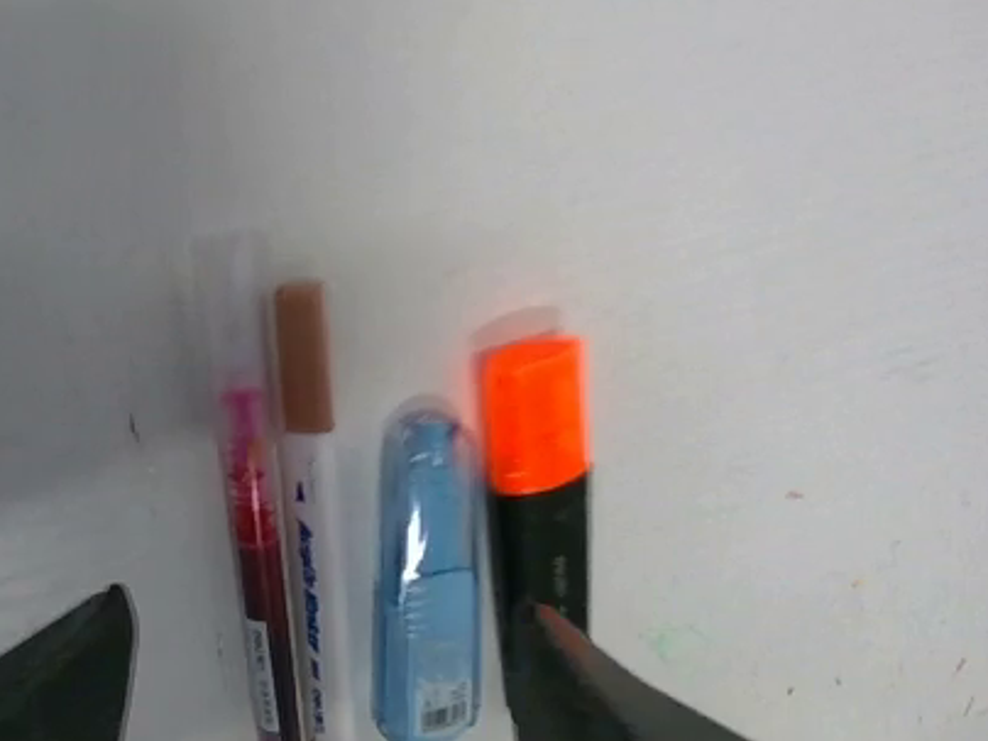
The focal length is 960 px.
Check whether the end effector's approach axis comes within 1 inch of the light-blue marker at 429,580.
Nope.
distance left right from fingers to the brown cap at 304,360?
0.3 inches to the left.
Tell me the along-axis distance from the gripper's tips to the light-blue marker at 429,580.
Roughly 2.0 inches.
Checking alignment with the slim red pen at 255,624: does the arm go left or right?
Left.
